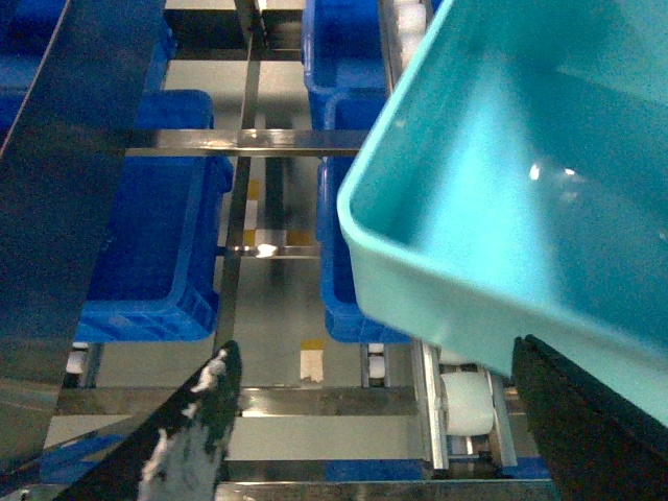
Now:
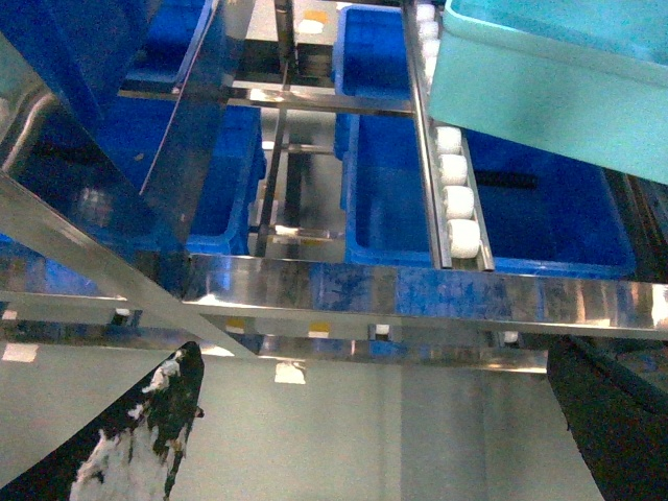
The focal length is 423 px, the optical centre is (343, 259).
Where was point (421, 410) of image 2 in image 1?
hidden
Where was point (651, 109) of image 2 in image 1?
out of view
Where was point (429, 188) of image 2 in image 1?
hidden
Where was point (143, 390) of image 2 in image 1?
on the gripper
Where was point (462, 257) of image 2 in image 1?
[466, 435]
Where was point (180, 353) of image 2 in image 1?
on the gripper
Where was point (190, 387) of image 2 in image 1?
on the gripper
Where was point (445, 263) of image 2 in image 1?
[437, 458]
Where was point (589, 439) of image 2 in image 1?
on the gripper
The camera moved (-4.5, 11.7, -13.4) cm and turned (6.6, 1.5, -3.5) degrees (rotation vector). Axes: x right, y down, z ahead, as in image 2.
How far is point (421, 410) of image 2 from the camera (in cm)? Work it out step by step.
Same point in image 1: hidden, so can't triangulate
Depth ≈ 90.6 cm
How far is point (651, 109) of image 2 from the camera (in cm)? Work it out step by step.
Same point in image 1: out of view, so can't triangulate
Depth ≈ 31.8 cm
